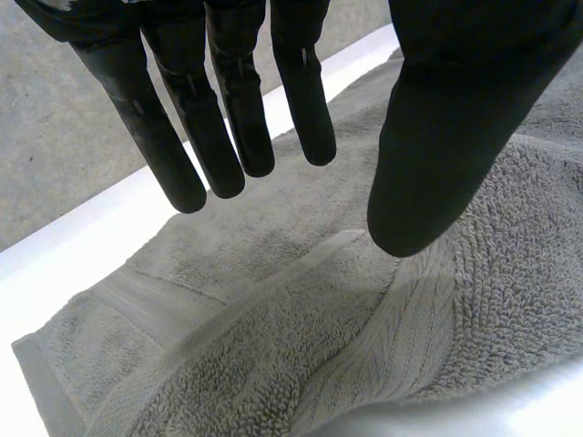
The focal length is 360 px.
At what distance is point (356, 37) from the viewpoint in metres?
0.896

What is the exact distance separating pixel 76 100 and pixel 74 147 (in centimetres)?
7.6

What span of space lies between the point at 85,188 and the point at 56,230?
97 millimetres

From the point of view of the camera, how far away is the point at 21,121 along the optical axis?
1.797 ft

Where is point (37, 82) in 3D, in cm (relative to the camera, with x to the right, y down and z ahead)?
(-39.4, -21.6, 54.8)

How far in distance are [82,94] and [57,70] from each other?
0.148 feet

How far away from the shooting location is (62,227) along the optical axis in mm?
556

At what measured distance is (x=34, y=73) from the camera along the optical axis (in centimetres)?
54.3

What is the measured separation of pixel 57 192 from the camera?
23.52 inches

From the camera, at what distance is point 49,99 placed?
22.12 inches

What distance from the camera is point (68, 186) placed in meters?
0.604

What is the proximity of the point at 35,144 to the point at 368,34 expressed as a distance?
78.8 centimetres

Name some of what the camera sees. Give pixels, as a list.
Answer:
- towel (273, 365)

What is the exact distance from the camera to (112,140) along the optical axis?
2.063 ft

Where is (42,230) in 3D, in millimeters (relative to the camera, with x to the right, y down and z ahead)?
(-403, 15, 571)
